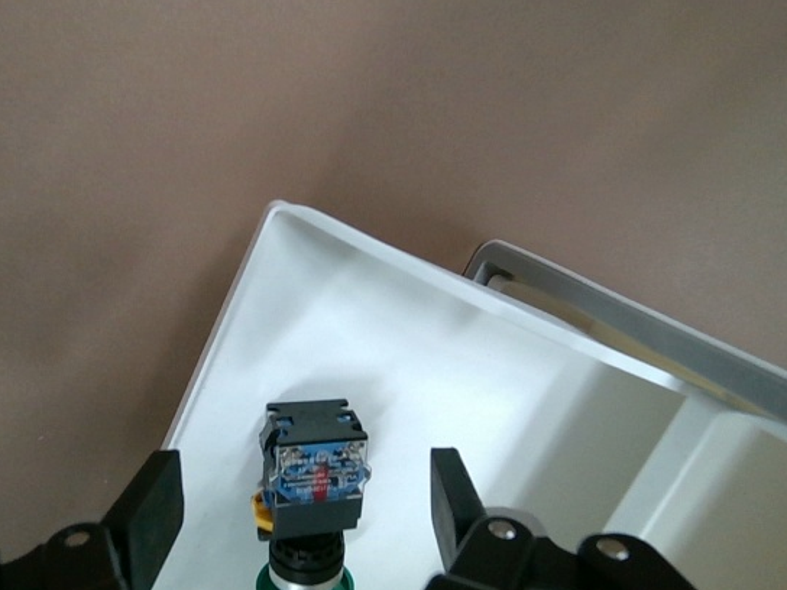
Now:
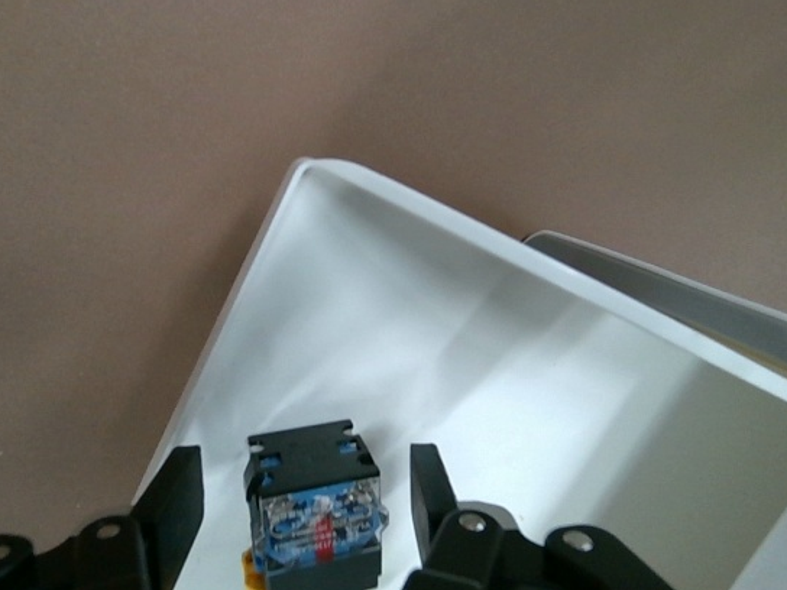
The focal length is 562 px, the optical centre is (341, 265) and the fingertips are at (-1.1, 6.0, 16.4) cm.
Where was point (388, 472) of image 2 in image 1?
[373, 438]
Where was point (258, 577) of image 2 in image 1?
[266, 511]
